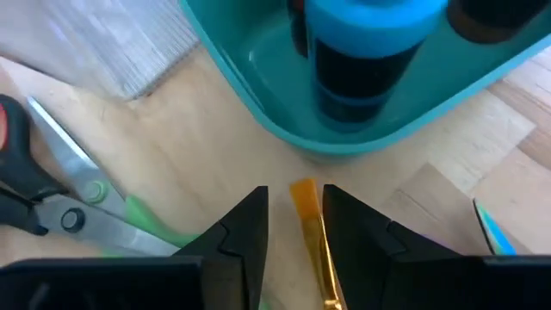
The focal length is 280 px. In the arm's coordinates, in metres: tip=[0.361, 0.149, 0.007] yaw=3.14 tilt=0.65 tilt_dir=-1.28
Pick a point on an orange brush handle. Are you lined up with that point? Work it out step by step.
Orange brush handle: pixel (306, 207)
Where the gripper would land if it went straight down: (305, 203)
Gap right in the picture: about 0.001 m
Gap up in the picture: about -0.001 m
Picture right, in the arm's axes = (cos(yaw), sin(yaw)) = (cos(3.14), sin(3.14)) = (-1.000, 0.002)
Picture up, in the arm's axes = (-sin(yaw), cos(yaw)) = (-0.002, -1.000)
Move = gap right * picture right + gap up * picture up = 0.001 * (-1.000, 0.002) + (-0.001) * (-0.002, -1.000) = (-0.001, 0.001) m
New position = tip + move = (0.361, 0.149) + (-0.001, 0.001) = (0.360, 0.150) m
Length of the move = sqrt((-0.001)^2 + 0.001^2) = 0.001 m
Lined up (within 0.02 m)? 0.001 < 0.02, so yes
